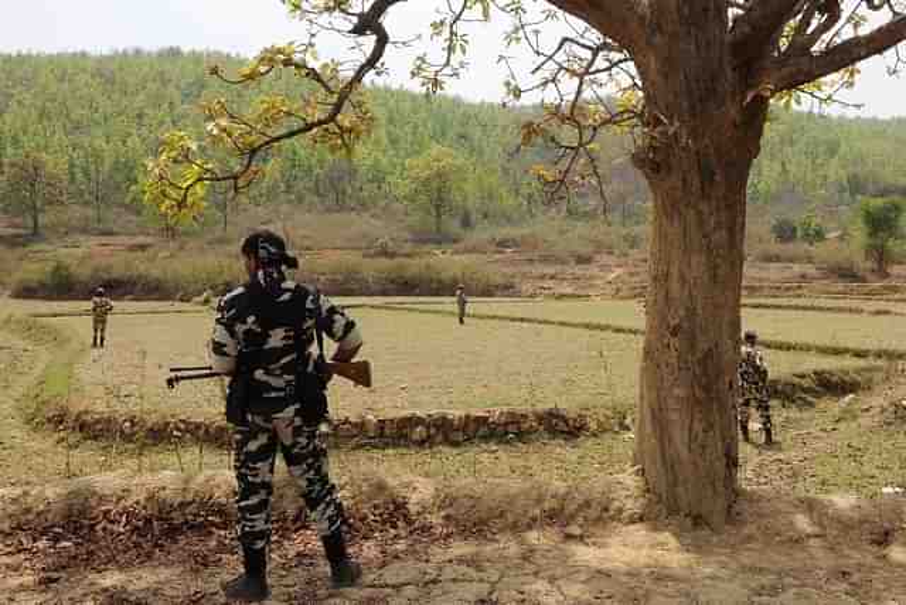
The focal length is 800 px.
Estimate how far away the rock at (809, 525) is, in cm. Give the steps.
Opposite edges: (794, 514), (816, 536)
True span ≈ 20.1 cm
Span in pixels = √((816 − 794)² + (536 − 514)²) = 31 px
Distance = focal length × true span ÷ span in pixels = 800 × 20.1 ÷ 31 = 518.7 cm
